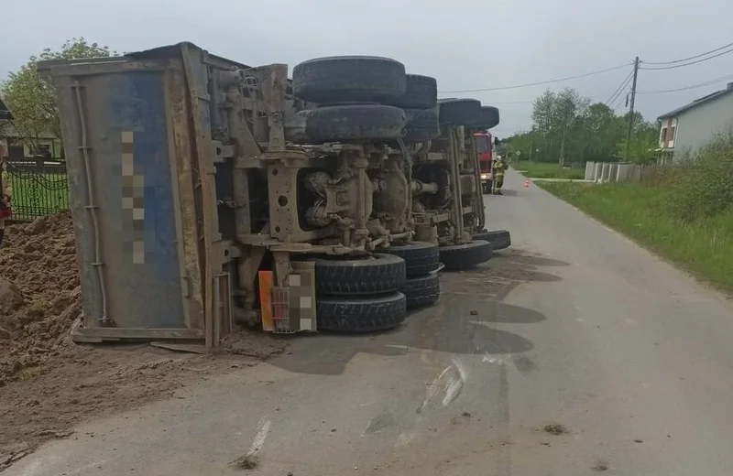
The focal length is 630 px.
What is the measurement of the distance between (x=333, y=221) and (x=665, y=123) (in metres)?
65.3

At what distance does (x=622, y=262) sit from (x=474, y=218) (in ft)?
8.35

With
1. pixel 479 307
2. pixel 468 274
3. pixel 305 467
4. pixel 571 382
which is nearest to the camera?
pixel 305 467

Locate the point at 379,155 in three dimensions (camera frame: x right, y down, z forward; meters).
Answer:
(0.14, -0.84, 6.41)

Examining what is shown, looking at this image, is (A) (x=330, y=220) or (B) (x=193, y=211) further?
(A) (x=330, y=220)

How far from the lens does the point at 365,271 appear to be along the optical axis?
5.68 m

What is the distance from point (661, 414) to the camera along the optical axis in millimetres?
4090

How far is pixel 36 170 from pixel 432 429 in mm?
12224

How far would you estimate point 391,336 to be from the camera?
5750 mm

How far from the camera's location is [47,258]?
7895mm

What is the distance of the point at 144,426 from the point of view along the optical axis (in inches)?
151

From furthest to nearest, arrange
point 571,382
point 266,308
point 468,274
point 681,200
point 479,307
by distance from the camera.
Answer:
point 681,200 > point 468,274 > point 479,307 > point 266,308 > point 571,382

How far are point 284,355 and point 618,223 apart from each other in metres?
13.4

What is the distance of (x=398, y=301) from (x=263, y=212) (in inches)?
60.9

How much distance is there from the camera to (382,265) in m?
5.75

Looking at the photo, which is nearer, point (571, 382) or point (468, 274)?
point (571, 382)

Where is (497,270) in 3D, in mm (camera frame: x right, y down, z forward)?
(1949, 486, 9391)

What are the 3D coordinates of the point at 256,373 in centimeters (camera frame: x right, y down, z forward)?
(-84, 102, 477)

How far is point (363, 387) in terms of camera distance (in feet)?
14.8

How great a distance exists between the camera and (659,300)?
758cm

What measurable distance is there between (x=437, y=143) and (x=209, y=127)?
185 inches

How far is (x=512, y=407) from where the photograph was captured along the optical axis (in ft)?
13.6

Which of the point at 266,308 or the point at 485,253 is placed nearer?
the point at 266,308
